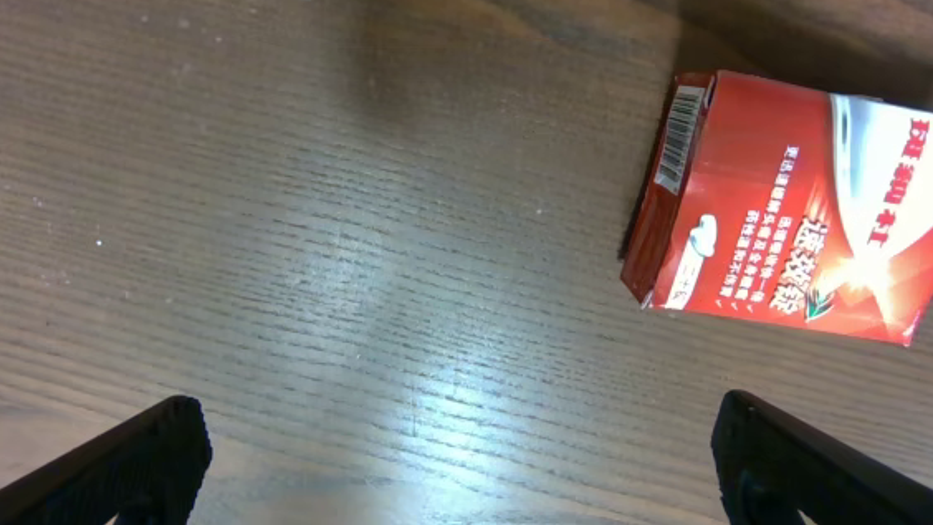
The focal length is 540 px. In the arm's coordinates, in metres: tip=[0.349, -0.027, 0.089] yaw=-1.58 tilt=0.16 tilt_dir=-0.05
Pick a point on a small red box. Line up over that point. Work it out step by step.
Small red box: at (809, 196)
Going straight down, the gripper lands at: (443, 244)
Gap right in the picture: about 0.103 m
Gap up in the picture: about 0.027 m
Picture right, in the arm's axes = (cos(yaw), sin(yaw)) = (cos(-1.58), sin(-1.58)) = (-0.009, -1.000)
Picture up, in the arm's axes = (-sin(yaw), cos(yaw)) = (1.000, -0.009)
Move = gap right * picture right + gap up * picture up = 0.103 * (-0.009, -1.000) + 0.027 * (1.000, -0.009) = (0.026, -0.103) m
New position = tip + move = (0.349, -0.027) + (0.026, -0.103) = (0.375, -0.130) m
Distance to move = sqrt(0.026^2 + (-0.103)^2) = 0.106 m
Lined up already (within 0.02 m)? 0.106 >= 0.02, so no
